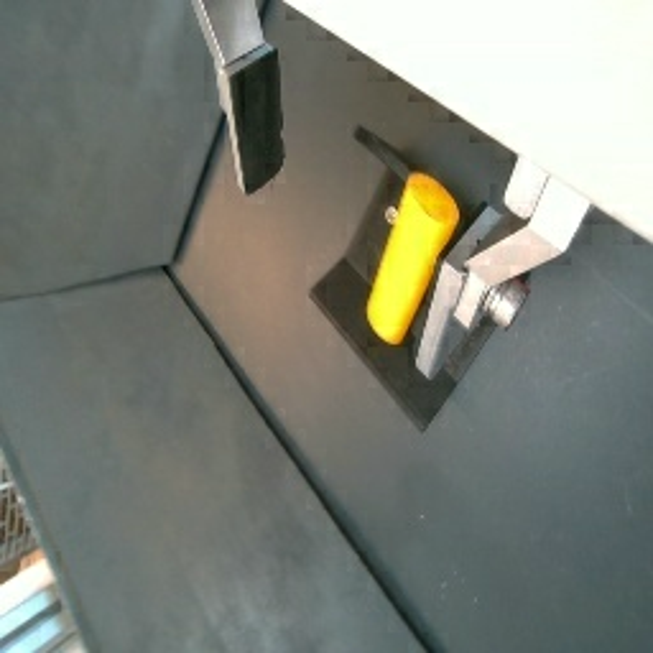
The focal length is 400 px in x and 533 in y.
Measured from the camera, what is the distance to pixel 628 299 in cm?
24.5

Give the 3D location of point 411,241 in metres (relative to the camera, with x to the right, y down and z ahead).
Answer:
(0.055, -0.038, 0.237)

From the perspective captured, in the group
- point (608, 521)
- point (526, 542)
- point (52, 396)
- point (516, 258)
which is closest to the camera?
point (516, 258)

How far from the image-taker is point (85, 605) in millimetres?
338

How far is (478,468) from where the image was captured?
300 mm

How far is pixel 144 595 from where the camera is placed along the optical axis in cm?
34.0

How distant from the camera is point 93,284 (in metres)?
0.452

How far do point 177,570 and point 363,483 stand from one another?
0.173 m

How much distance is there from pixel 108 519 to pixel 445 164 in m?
0.369

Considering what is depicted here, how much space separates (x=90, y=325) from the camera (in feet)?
1.417

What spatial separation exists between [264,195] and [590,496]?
31.7 cm

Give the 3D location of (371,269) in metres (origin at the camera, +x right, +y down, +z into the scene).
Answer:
(0.042, -0.035, 0.323)

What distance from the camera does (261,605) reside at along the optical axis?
0.337 meters

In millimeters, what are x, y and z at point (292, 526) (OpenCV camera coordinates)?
(-25, 136, 359)

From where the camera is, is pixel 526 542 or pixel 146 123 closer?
pixel 526 542

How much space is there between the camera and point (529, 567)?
288mm

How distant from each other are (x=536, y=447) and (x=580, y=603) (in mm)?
84

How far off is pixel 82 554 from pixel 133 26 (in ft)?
1.167

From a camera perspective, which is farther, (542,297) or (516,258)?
(542,297)

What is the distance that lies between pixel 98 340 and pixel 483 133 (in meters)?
0.399

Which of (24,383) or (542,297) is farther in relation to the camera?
(24,383)

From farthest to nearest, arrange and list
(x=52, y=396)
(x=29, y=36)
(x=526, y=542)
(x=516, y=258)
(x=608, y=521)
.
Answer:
(x=52, y=396)
(x=29, y=36)
(x=526, y=542)
(x=608, y=521)
(x=516, y=258)

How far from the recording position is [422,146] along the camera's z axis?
0.987ft
